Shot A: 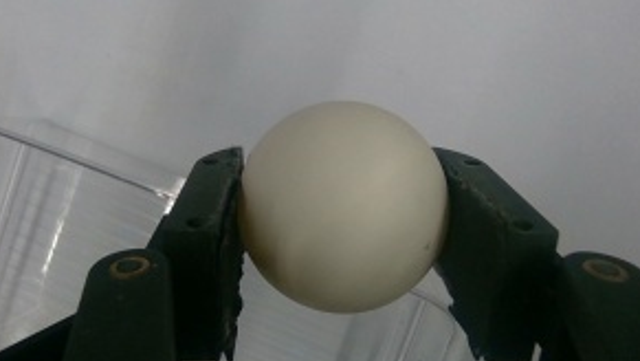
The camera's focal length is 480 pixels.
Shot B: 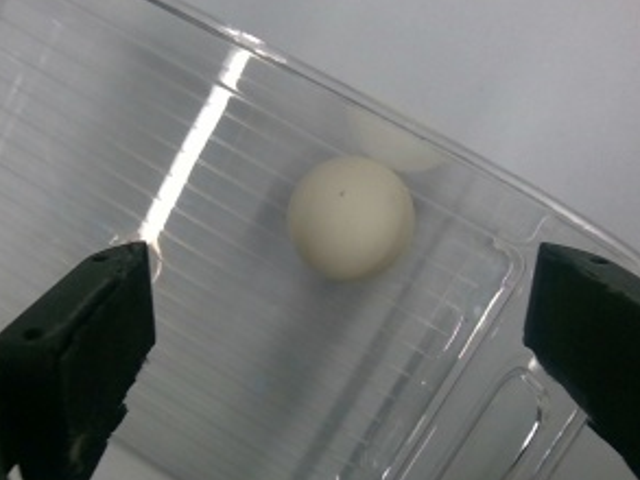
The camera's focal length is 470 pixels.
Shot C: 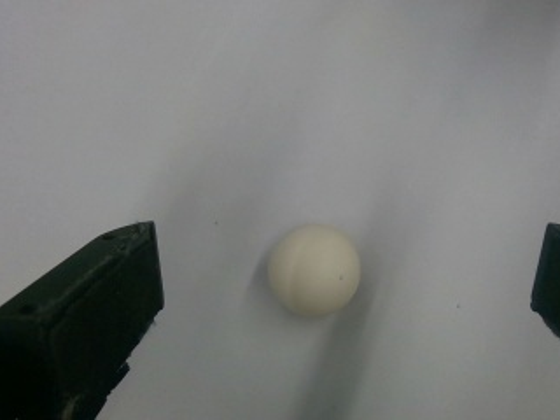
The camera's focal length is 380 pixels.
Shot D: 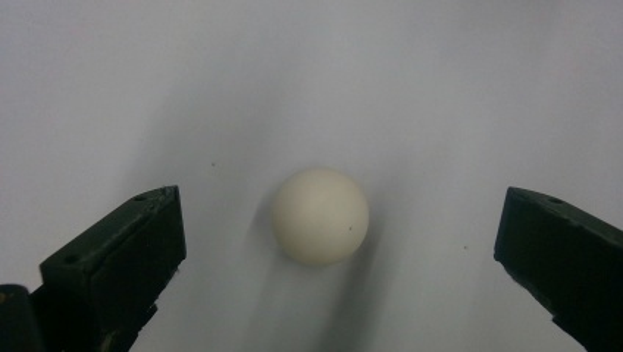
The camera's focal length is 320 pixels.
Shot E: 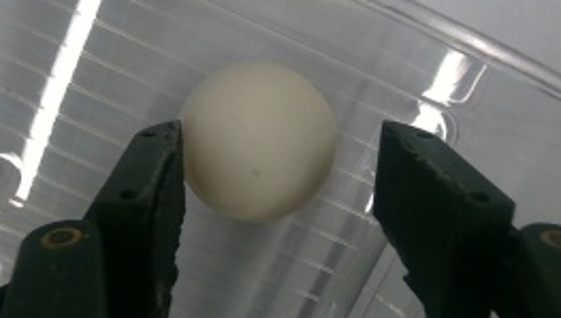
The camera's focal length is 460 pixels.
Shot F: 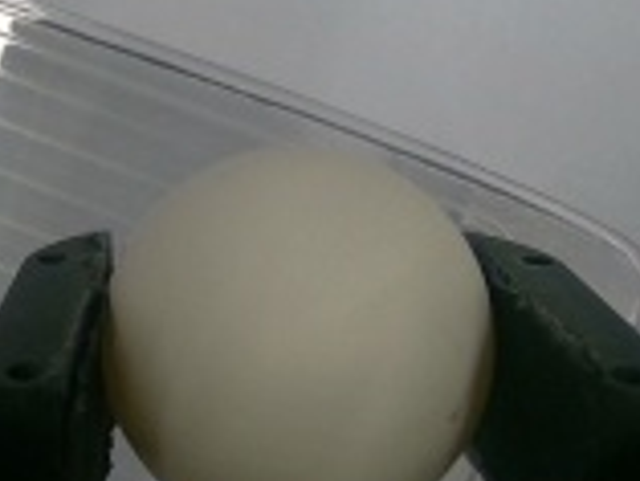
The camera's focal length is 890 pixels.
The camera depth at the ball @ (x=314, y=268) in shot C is 5.8in.
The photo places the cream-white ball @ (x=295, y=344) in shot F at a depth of 2.9in.
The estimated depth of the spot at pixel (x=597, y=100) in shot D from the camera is 6.1in.
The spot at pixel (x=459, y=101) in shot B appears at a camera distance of 6.7in.
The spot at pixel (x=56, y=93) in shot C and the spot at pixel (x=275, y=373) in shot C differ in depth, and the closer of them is the spot at pixel (x=275, y=373) in shot C.
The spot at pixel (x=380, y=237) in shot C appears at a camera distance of 7.3in.
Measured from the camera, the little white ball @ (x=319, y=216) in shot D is 4.4in away.
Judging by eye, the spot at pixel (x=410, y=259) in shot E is 3.6in from the camera.
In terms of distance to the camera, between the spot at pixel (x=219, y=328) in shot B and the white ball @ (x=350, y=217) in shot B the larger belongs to the spot at pixel (x=219, y=328) in shot B.
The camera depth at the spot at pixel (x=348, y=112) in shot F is 7.6in.
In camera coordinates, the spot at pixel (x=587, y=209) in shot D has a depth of 5.7in.
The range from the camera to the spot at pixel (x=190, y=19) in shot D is 6.9in.
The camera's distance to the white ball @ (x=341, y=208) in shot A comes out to 2.8in.
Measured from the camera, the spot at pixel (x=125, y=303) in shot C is 2.9in away.
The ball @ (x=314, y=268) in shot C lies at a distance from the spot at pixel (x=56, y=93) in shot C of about 7.9in.
